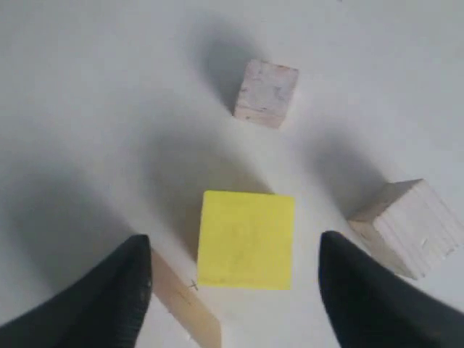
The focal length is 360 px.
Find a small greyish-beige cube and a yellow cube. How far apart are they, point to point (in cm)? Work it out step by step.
Small greyish-beige cube: at (268, 86), depth: about 26.5 cm
Yellow cube: at (247, 228), depth: about 23.0 cm
Gap across the image: about 10.0 cm
Depth gap = 26.5 - 23.0 = 3.5 cm
Total distance = sqrt(gap across the image^2 + depth gap^2) = sqrt(10.0^2 + 3.5^2) = 10.6 cm
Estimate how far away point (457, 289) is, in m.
0.289
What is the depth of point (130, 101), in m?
0.303
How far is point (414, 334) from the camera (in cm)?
6.3
